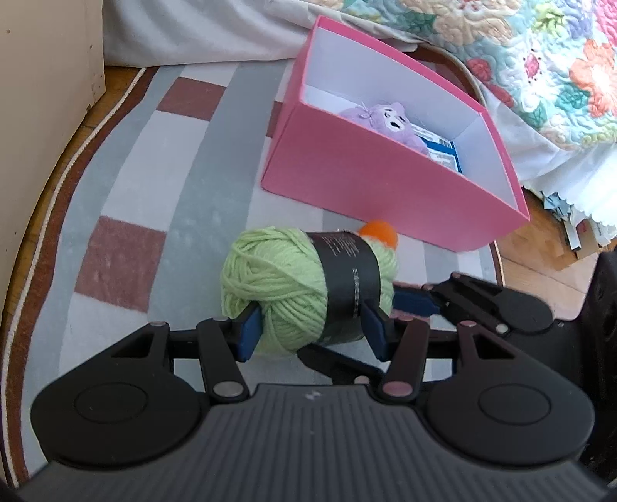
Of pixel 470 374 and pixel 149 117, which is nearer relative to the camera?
pixel 470 374

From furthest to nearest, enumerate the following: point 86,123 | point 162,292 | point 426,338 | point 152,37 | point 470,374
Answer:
point 152,37 > point 86,123 > point 162,292 > point 426,338 > point 470,374

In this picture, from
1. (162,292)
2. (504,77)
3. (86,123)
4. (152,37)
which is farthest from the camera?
(504,77)

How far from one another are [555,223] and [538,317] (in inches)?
30.42

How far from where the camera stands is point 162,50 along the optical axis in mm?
262

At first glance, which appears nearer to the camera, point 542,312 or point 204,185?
point 542,312

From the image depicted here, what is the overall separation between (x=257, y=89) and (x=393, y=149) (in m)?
0.216

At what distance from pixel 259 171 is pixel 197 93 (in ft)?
0.434

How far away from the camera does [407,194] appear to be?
0.814ft

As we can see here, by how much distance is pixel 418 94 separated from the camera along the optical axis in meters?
0.351

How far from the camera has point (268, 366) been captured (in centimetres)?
20.3

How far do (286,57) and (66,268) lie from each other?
1.194ft

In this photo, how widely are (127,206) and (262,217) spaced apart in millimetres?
122

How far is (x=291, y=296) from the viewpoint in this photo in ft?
0.446

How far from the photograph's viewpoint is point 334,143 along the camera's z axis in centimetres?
20.4

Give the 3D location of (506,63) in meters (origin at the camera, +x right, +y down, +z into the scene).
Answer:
(0.278, -0.248, 0.281)

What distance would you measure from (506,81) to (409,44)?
0.159 m

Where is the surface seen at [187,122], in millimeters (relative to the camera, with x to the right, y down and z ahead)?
(-129, -121, 266)

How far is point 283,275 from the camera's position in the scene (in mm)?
135

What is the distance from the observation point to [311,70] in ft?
1.123

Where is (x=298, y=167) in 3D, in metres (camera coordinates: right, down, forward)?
(-0.010, -0.058, 0.232)

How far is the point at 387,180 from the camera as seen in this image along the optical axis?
235mm

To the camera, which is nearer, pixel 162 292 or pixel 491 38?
pixel 162 292
